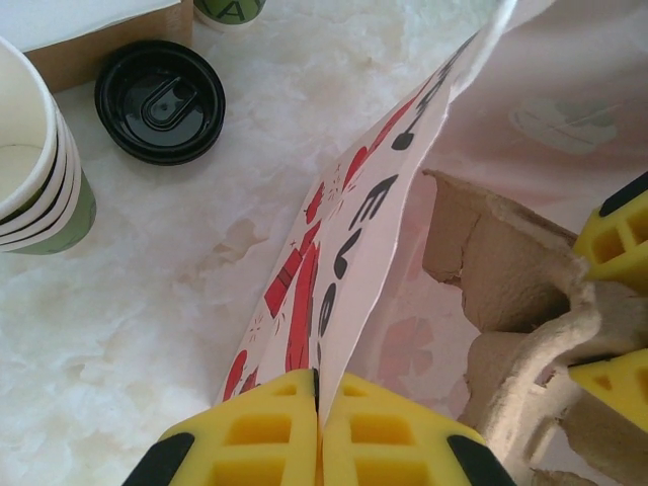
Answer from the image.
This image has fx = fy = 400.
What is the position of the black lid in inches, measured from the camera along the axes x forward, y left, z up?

(12.0, 4.8, 4.6)

